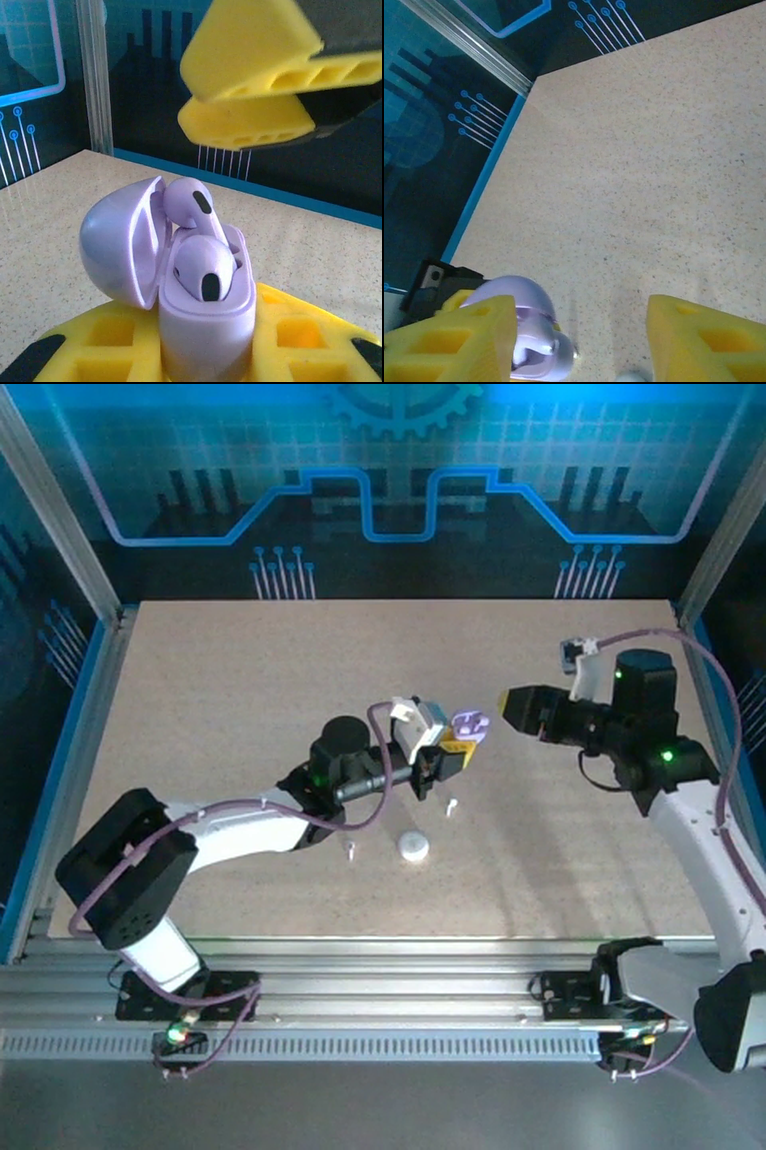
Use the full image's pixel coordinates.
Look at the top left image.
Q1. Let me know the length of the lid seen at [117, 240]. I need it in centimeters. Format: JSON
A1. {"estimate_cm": 3}

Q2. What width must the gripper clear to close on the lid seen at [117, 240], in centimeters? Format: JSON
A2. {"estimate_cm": 2}

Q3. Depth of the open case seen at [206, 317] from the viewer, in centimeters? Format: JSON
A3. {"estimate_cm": 6}

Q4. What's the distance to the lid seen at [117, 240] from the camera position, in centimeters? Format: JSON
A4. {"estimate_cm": 7}

